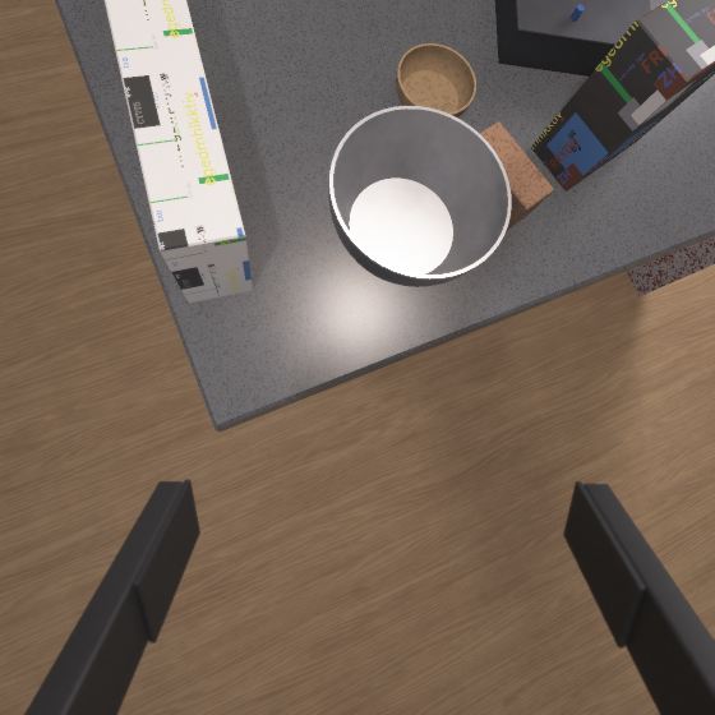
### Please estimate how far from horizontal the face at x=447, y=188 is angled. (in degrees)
58 degrees

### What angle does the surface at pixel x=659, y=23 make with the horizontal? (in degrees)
0 degrees

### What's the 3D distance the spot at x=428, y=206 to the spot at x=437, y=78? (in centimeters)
9.7 cm

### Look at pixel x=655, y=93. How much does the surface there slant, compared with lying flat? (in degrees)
90 degrees

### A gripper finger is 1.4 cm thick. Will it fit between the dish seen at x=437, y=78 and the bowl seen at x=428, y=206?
yep

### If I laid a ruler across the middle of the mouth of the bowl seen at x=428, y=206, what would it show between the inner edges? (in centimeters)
9.2 cm

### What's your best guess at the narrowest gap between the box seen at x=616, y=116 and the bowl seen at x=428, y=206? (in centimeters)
6.6 cm

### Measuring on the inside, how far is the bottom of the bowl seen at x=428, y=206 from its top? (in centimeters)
4.2 cm

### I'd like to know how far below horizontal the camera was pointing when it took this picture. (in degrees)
75 degrees

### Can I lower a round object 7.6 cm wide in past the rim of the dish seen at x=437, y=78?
nope

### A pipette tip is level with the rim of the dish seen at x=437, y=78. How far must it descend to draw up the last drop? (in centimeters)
1.5 cm

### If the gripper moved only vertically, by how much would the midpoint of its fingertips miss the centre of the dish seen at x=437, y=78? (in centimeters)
24.9 cm

